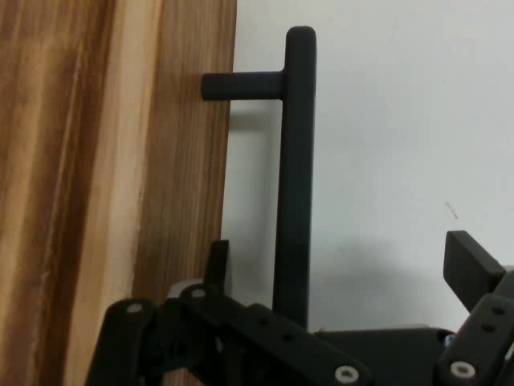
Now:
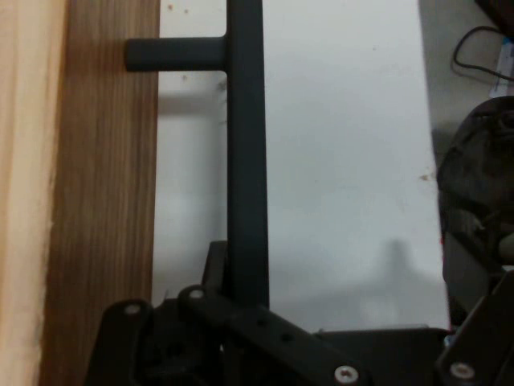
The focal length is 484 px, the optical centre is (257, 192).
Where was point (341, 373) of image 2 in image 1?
on the gripper
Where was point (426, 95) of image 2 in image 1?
out of view
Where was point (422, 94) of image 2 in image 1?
out of view
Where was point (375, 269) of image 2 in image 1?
out of view
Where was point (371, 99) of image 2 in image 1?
out of view
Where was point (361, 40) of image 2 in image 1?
out of view
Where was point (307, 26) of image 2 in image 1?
out of view
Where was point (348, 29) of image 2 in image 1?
out of view
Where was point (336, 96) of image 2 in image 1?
out of view
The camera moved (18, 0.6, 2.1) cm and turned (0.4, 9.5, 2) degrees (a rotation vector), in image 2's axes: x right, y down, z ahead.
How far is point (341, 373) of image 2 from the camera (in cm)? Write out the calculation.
Match in image 1: it moves with the camera, so can't triangulate
Depth by eye ~ 9.4 cm
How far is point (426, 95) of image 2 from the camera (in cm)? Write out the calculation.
Match in image 1: out of view, so can't triangulate
Depth by eye ~ 24.9 cm
